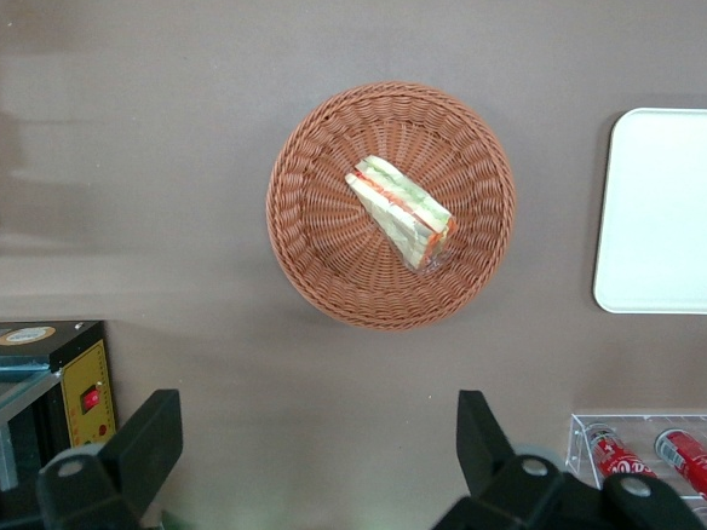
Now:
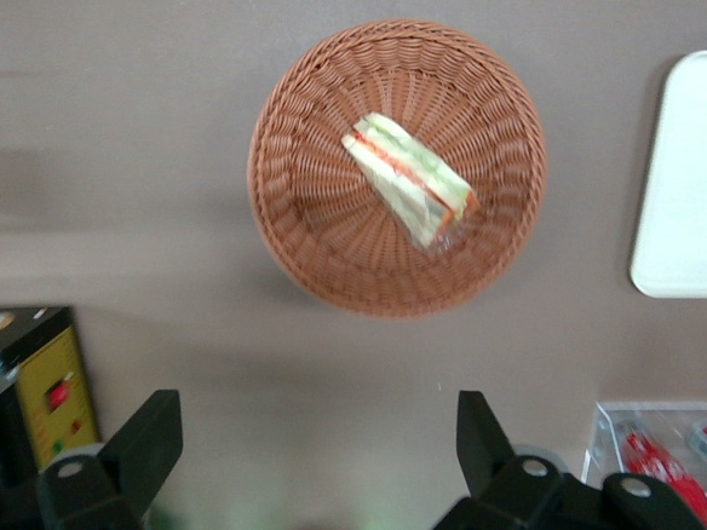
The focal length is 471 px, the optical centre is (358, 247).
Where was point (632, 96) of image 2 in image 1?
[586, 143]
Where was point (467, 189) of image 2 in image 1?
[448, 215]
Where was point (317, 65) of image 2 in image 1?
[326, 117]
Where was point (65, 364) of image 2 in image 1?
[98, 371]
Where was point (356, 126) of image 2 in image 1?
[357, 166]
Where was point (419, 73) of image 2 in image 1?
[409, 123]
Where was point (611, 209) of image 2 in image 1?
[574, 237]
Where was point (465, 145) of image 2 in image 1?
[448, 183]
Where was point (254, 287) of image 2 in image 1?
[267, 304]
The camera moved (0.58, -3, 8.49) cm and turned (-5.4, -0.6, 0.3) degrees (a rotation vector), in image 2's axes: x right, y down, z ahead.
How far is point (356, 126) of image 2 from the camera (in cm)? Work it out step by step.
Match in image 1: (357, 166)
Lens distortion: small
With the camera's turn undone = (357, 166) rotated by (5.4, 0.6, -0.3) degrees = (361, 119)
Parallax in y = 119 - 126 = -7 px, too small to triangulate
Estimated depth ≈ 47.9 cm
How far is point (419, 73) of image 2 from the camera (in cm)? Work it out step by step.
Match in image 1: (409, 123)
Lens distortion: small
With the camera's turn undone = (409, 123) rotated by (5.4, 0.6, -0.3) degrees = (415, 74)
Parallax in x = 415 - 419 = -4 px, too small to triangulate
Estimated depth ≈ 47.7 cm
